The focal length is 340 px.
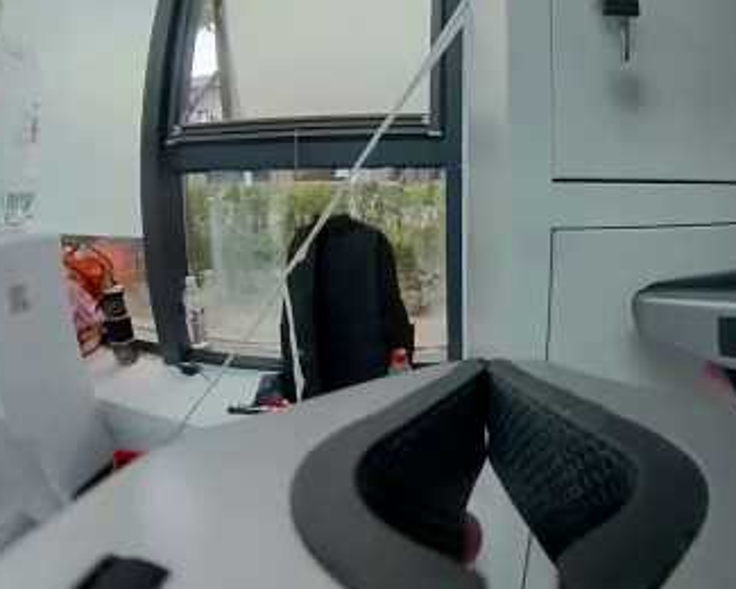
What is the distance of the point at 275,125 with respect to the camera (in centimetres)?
90.2

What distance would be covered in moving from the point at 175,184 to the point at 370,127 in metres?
0.656

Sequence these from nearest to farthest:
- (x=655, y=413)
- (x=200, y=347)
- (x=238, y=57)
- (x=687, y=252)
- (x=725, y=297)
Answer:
1. (x=655, y=413)
2. (x=725, y=297)
3. (x=687, y=252)
4. (x=238, y=57)
5. (x=200, y=347)

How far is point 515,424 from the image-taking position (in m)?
0.087

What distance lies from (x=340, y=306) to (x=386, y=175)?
38.8 centimetres

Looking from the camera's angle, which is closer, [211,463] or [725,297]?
[211,463]

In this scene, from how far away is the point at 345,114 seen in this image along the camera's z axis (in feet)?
2.821

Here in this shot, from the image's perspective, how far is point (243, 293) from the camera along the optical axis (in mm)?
1172

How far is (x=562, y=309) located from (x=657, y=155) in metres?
0.124

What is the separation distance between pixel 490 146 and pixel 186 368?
1.194 m

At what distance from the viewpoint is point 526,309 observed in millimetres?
207

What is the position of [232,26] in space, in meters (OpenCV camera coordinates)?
(-0.511, -0.821, 0.919)

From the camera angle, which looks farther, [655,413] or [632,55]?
[632,55]

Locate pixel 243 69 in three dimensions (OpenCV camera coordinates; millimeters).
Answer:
(-441, -673, 955)

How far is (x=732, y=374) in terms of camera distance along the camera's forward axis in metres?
0.129

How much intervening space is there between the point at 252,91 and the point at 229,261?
54.0cm

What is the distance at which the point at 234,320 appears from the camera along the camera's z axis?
121.0 cm

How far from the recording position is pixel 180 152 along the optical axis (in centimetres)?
98.4

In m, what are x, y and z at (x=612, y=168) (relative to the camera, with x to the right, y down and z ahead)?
(0.150, -0.073, 0.165)

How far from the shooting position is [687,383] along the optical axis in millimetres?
199

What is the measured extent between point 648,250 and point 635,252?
11 millimetres

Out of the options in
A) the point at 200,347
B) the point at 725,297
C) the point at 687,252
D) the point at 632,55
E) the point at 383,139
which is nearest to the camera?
the point at 725,297
